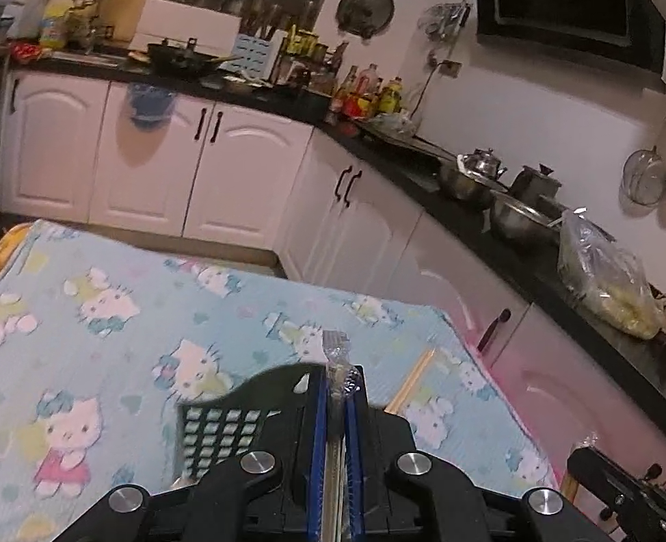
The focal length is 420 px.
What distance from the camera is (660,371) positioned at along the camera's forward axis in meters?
0.48

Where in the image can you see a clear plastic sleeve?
(331, 500)

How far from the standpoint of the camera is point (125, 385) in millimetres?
390

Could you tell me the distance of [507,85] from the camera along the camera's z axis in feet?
4.78

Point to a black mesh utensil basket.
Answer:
(219,426)

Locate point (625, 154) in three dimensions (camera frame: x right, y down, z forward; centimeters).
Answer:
(87.0, -35.2, 100.0)

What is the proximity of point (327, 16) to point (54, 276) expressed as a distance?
1.95 meters

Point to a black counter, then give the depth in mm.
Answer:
(541, 260), 728 mm

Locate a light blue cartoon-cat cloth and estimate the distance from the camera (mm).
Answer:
(61, 336), 405 mm

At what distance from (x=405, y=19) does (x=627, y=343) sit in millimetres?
2052

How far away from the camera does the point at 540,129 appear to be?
1.30 metres

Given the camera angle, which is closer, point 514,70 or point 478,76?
point 514,70

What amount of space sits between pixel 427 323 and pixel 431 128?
1.36m

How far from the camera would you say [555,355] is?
24.27 inches

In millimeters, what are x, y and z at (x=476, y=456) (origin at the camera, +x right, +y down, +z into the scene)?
(183, 235, 478)

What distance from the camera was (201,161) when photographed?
60.50 inches

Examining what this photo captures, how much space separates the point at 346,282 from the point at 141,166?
901mm

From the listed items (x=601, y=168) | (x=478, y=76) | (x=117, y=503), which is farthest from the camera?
(x=478, y=76)

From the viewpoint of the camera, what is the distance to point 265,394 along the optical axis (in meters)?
0.28

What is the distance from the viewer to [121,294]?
1.678ft

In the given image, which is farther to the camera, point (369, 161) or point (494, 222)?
point (369, 161)
